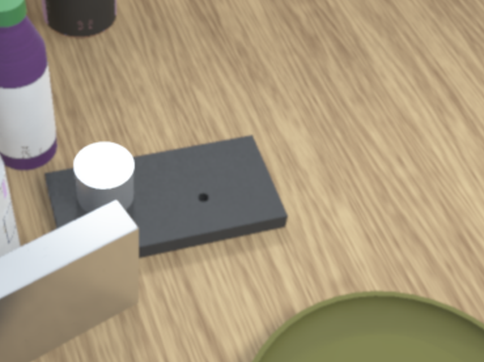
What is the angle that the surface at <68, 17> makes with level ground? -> 90°.
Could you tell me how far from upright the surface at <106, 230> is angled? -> 90°.
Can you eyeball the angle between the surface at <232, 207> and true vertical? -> 90°.
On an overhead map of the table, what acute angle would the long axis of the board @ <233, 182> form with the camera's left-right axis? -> 18°.
